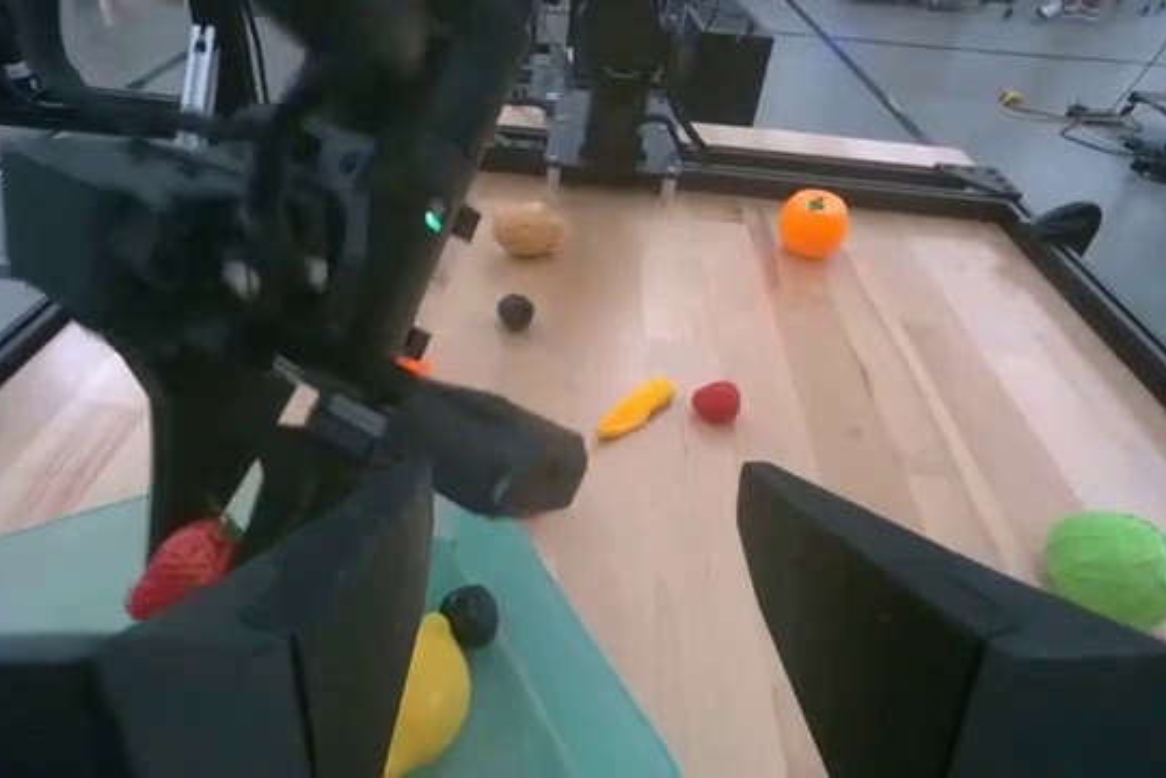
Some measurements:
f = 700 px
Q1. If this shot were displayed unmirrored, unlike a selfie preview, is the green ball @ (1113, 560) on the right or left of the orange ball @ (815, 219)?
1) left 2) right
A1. 2) right

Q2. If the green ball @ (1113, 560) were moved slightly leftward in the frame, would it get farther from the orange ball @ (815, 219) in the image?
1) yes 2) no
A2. 2) no

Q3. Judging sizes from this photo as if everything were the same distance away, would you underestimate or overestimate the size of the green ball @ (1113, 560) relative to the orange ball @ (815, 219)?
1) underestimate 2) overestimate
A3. 2) overestimate

